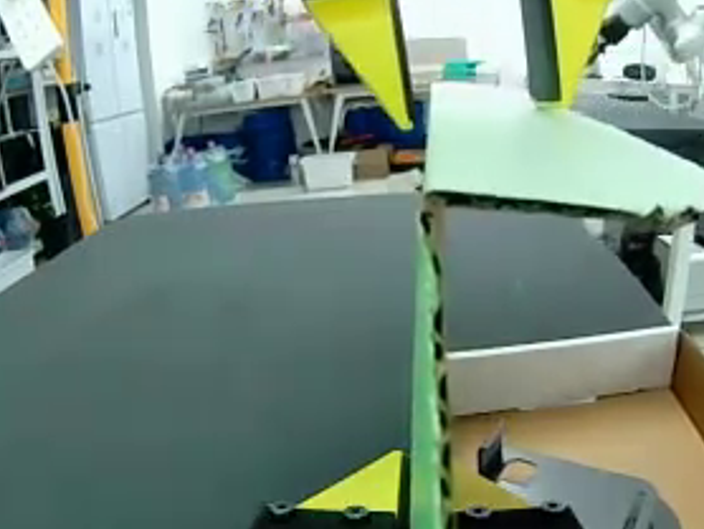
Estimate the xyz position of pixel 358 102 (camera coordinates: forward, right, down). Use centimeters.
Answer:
(443.1, 3.5, -138.3)

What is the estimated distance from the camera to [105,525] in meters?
0.221

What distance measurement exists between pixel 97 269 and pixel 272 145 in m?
4.105

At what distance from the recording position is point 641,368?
0.833 ft

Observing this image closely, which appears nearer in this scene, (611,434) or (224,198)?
(611,434)

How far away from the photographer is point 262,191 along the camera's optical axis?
14.180 ft

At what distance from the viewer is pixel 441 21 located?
4.461 m

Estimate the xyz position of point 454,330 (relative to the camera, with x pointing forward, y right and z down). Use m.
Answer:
(0.367, 0.071, 0.046)

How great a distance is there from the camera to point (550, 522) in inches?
3.05

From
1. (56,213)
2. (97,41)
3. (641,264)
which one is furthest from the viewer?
(97,41)

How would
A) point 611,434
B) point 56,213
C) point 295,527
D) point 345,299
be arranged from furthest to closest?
point 56,213 → point 345,299 → point 611,434 → point 295,527

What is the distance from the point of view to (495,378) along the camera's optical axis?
26.2cm

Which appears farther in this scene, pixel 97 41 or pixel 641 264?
pixel 97 41

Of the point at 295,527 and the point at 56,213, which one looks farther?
the point at 56,213

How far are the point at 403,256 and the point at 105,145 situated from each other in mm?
4010

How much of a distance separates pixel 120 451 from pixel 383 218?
42.6cm

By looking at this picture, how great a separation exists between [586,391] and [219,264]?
398 mm

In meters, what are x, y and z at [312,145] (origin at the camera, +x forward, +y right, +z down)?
(4.621, -0.356, -1.042)

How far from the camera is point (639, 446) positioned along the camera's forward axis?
22.5 centimetres

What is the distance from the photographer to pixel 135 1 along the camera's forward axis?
4195mm

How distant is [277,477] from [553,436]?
139 millimetres

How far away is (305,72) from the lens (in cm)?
471.1

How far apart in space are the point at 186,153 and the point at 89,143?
79.6 centimetres
